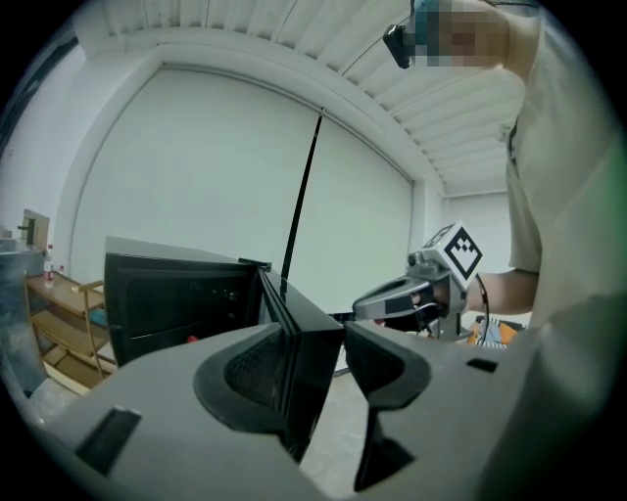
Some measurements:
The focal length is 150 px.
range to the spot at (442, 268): 6 in
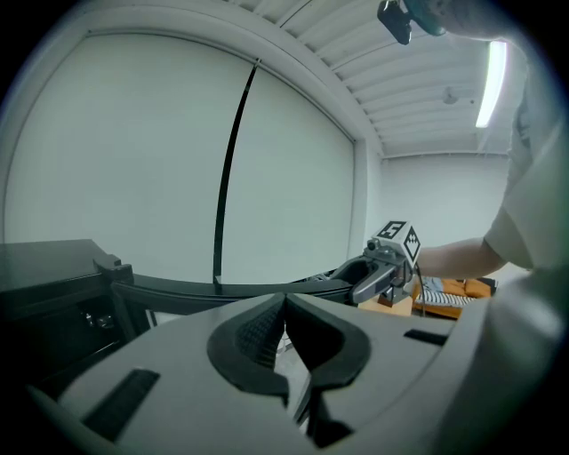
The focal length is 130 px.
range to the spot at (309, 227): 51 in
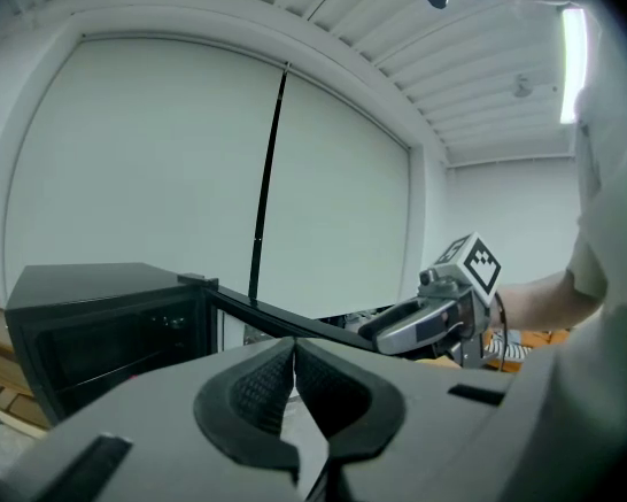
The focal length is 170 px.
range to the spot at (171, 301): 10 in
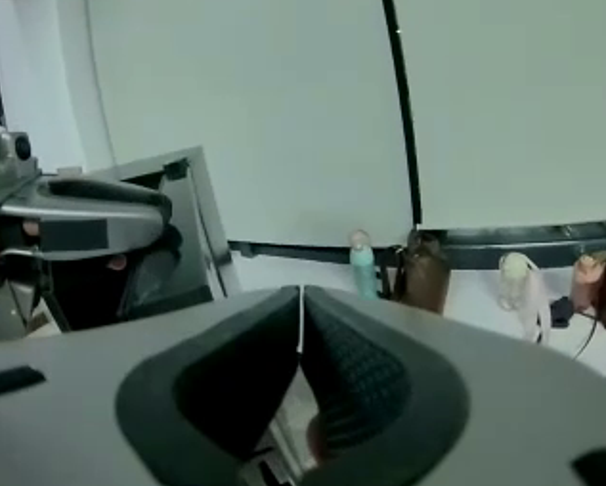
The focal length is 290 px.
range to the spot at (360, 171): 39 in
